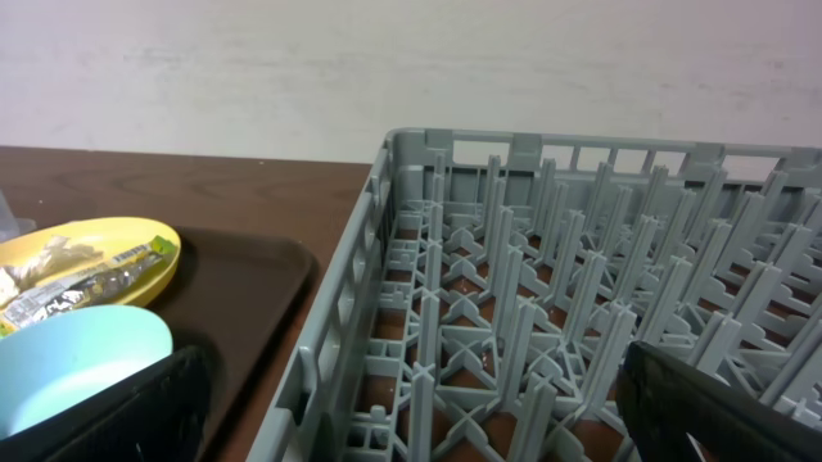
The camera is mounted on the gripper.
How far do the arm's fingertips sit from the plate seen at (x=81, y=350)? 28.3cm
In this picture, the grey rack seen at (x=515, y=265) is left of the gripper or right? Right
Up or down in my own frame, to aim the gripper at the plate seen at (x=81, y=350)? Down
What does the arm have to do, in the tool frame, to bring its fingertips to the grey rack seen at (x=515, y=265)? Right: 7.0cm, down: 6.5cm, forward: 16.9cm
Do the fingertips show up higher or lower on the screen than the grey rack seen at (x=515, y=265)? Lower
